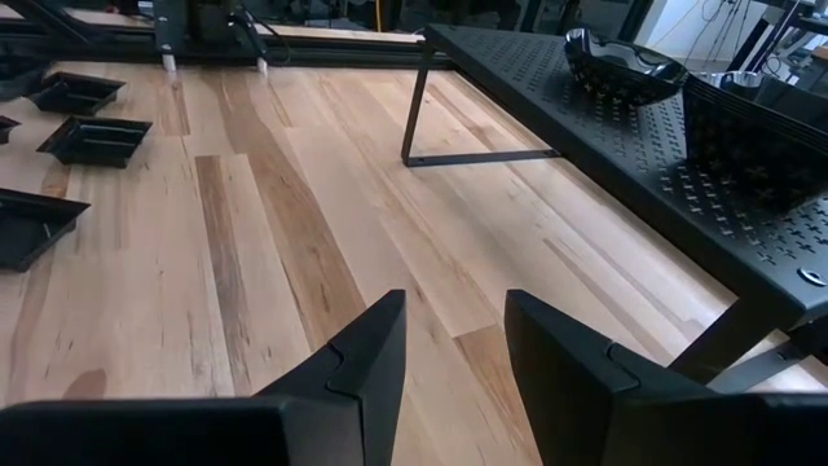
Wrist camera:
Operator: vertical gripper-frame offset to the curved glossy dish at (625, 73)? A rough figure will do. Reply in plain English.
Robot: Target offset 60 mm up.
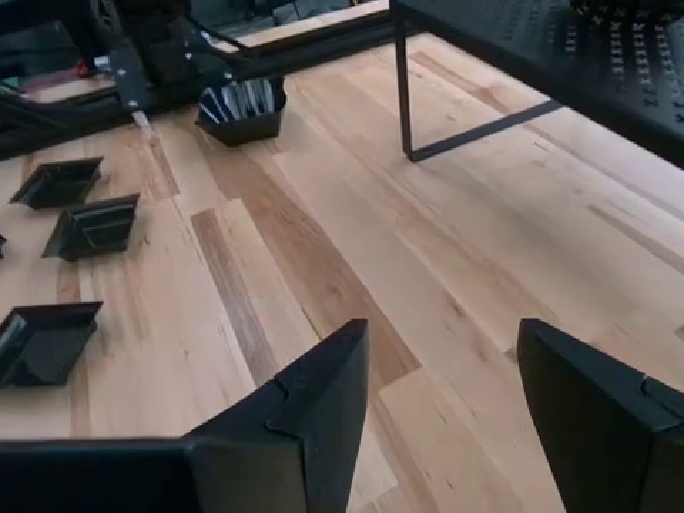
Operator: vertical gripper-frame offset to the mini shaped plate at (29, 355)? A rough figure will do. Reply in plain English.
Robot: Target offset 102 mm down.
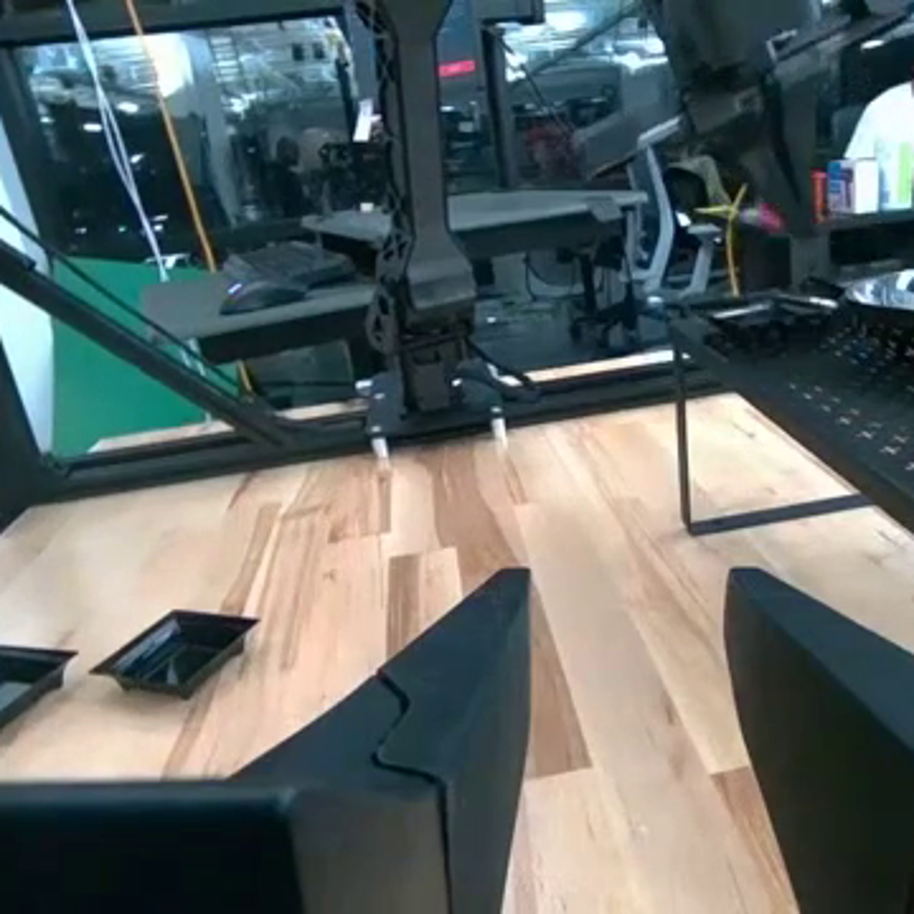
Operator: vertical gripper-frame offset to the small square plate at (181, 648)? A rough figure will do. Reply in plain English.
Robot: Target offset 197 mm down.
